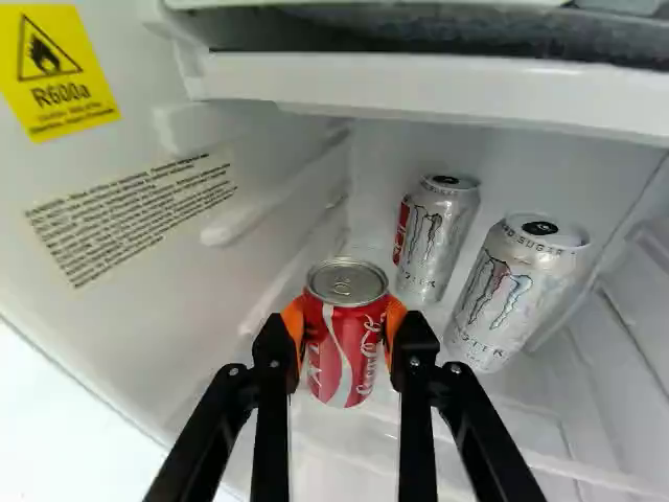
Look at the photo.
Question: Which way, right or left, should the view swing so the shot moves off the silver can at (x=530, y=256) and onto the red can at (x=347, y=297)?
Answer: left

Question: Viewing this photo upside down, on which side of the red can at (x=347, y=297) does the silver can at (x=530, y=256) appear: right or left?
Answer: left

